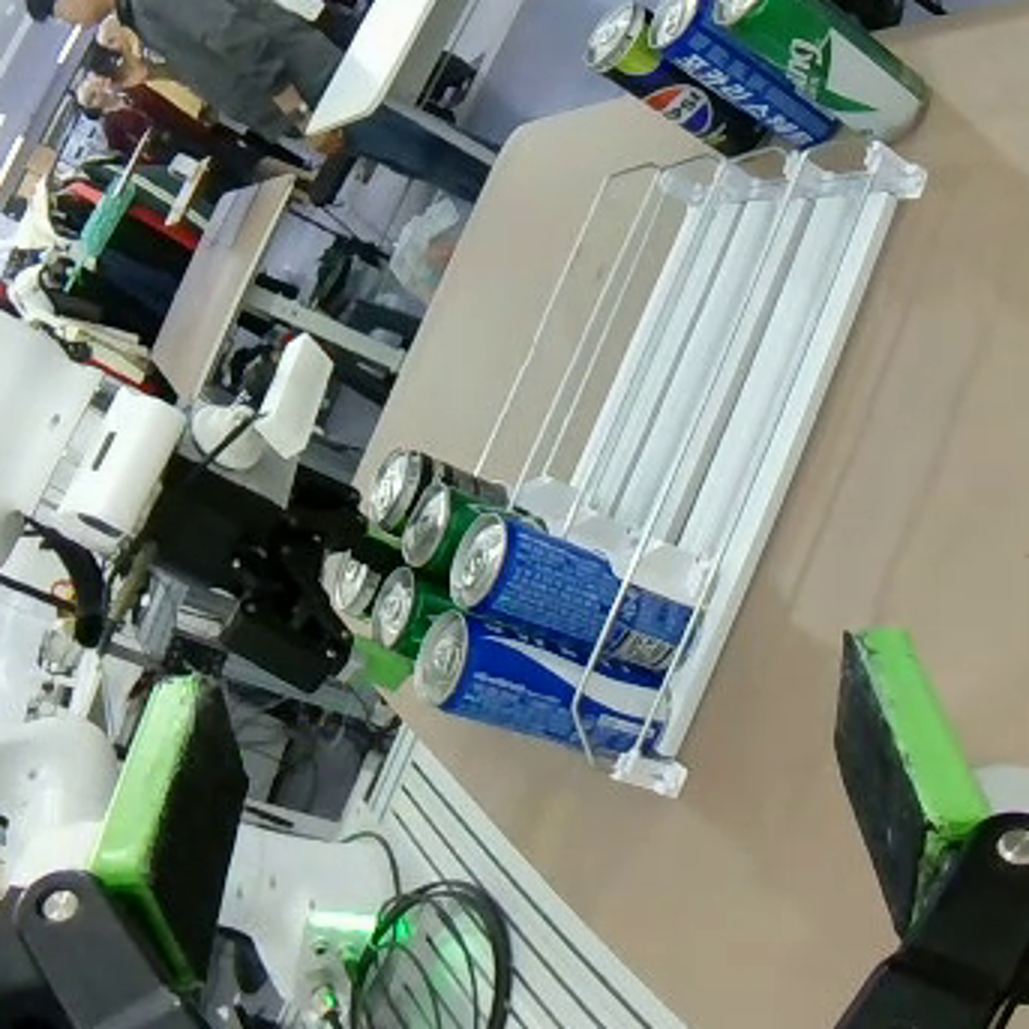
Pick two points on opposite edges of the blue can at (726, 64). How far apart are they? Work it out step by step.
Real size ≈ 13.5 cm
Edge pixels: (660, 0), (808, 145)
Apparent size = √((808 − 660)² + (145 − 0)²) = 207 px
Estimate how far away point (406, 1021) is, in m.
0.924
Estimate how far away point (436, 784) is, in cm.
107.7
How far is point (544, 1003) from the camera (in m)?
0.788
